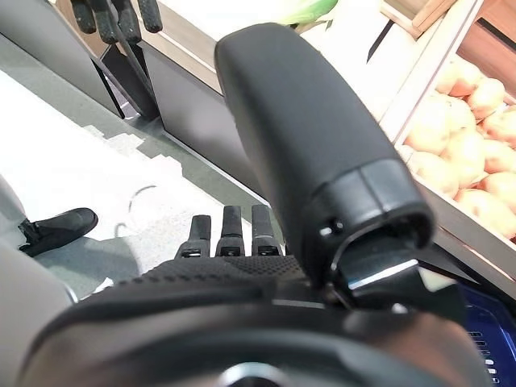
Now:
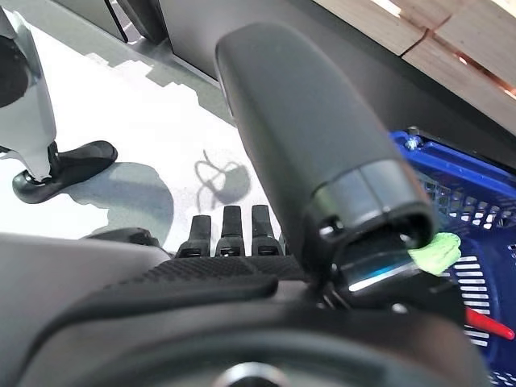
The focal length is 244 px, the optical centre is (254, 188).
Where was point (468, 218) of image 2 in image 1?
hidden
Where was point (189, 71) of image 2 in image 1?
[176, 145]
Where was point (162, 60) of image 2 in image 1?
[153, 135]
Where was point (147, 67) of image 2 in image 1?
[139, 140]
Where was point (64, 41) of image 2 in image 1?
[65, 112]
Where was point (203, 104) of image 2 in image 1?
[187, 175]
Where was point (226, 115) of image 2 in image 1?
[207, 186]
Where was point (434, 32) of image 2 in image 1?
hidden
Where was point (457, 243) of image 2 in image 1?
hidden
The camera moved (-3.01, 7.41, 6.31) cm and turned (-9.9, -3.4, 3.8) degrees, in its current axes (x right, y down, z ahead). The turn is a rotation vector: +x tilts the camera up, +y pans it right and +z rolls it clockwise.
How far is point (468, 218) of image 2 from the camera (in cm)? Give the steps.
In image 1: hidden, so can't triangulate
Depth by eye ≈ 44.1 cm
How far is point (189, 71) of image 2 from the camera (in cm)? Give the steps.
In image 1: (176, 145)
Lens distortion: small
With the camera's turn undone = (176, 145) rotated by (9.9, 3.4, -3.8) degrees = (184, 106)
Disparity in y = 106 - 71 = 35 px
Pixels from centre = 106 - 188 = -82 px
Depth = (focal length × move down - pixels from centre × move ahead) / disparity = (244 × 7.41 - (-82) × 6.31) / 35 = (1808.04 - (-517.42)) / 35 = 2325.46 / 35 = 66.4 cm
